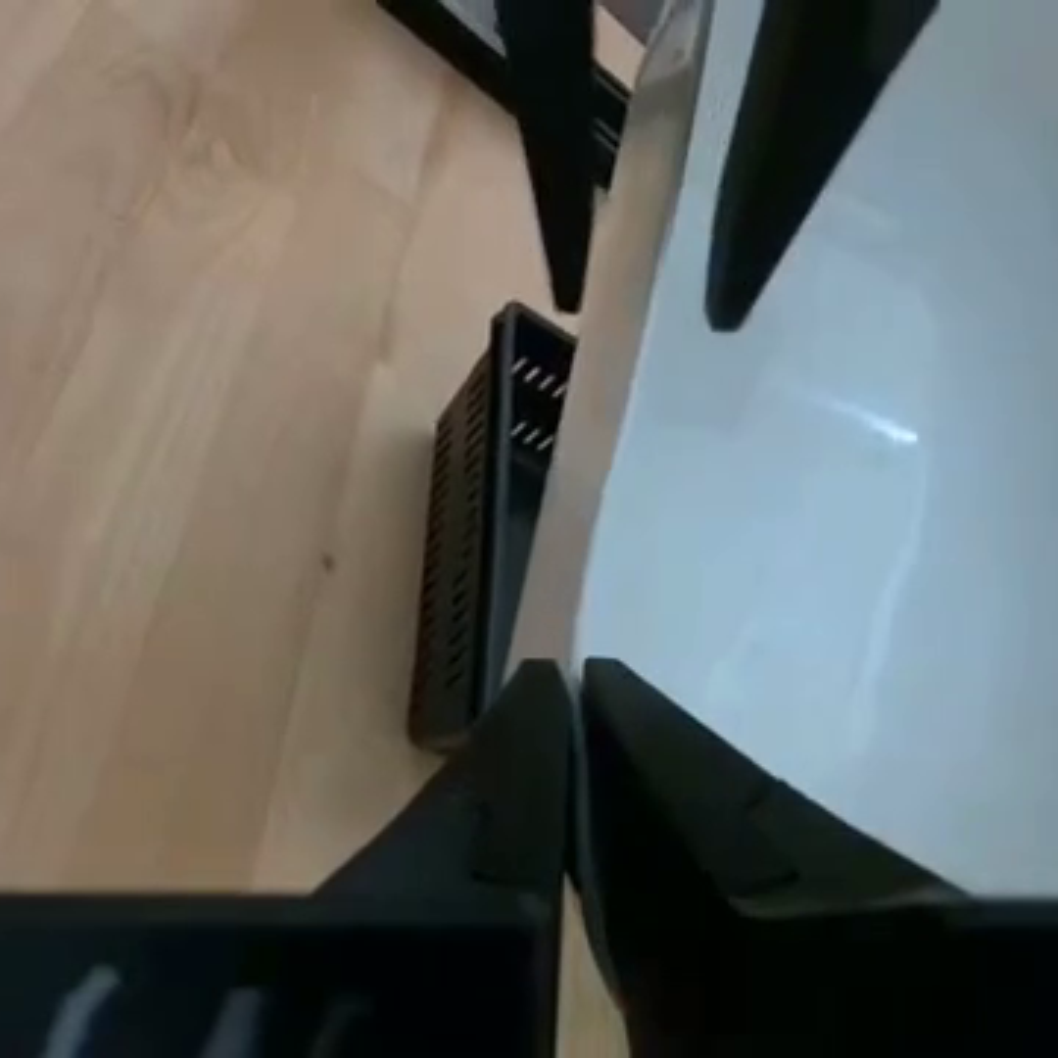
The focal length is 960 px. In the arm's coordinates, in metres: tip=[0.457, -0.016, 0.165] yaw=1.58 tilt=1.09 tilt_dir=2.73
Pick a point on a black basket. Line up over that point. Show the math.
Black basket: pixel (492, 445)
Where the gripper would land: (83, 925)
Error right in the image ≈ 0.076 m
Error up in the image ≈ 0.140 m
Image right, in the arm's axes = (cos(yaw), sin(yaw)) = (cos(1.58), sin(1.58)) = (-0.009, 1.000)
Image up, in the arm's axes = (-sin(yaw), cos(yaw)) = (-1.000, -0.009)
Move = error right * image right + error up * image up = 0.076 * (-0.009, 1.000) + 0.140 * (-1.000, -0.009) = (-0.141, 0.075) m
New position = tip + move = (0.457, -0.016) + (-0.141, 0.075) = (0.316, 0.059) m
Length of the move = sqrt((-0.141)^2 + 0.075^2) = 0.160 m
Lined up before the move (within 0.02 m)? 0.160 >= 0.02, so no
